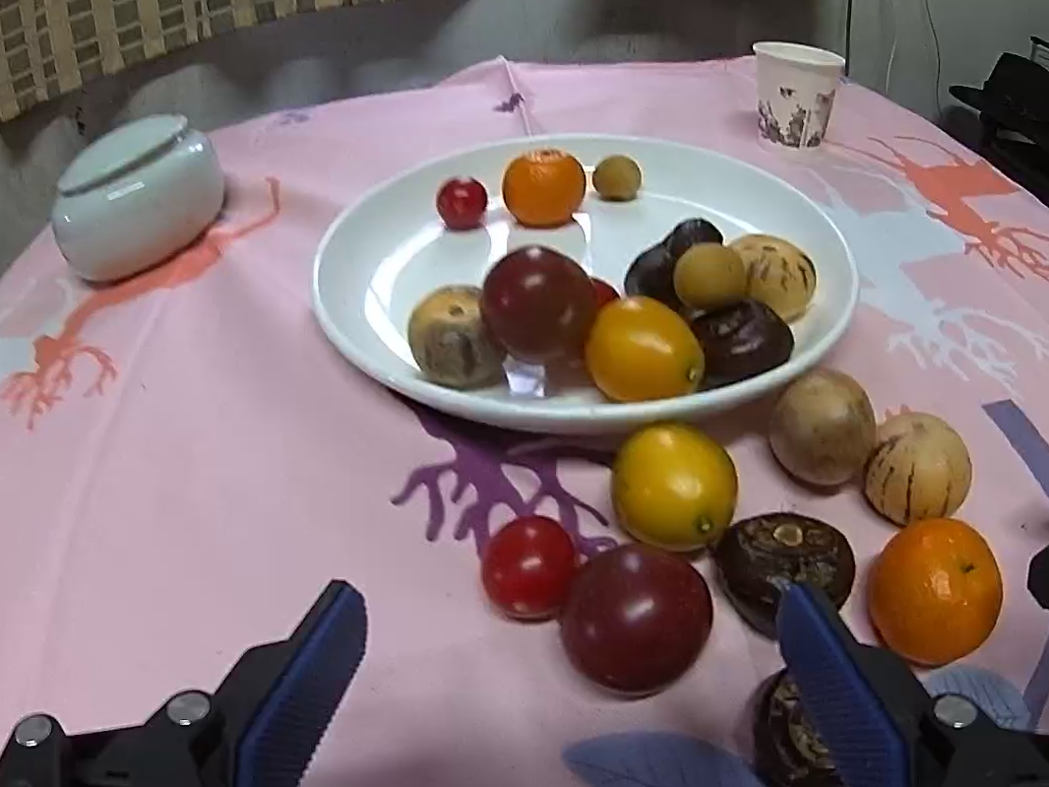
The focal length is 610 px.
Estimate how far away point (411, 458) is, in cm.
21.0
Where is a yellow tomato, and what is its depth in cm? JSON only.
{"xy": [676, 484], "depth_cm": 16.8}
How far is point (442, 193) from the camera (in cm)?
31.3
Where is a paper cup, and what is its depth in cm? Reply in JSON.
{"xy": [796, 79], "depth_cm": 36.8}
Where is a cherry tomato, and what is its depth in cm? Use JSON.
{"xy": [528, 563], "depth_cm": 16.4}
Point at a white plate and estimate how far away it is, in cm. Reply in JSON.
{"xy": [386, 252], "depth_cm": 29.6}
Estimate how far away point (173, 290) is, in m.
0.303
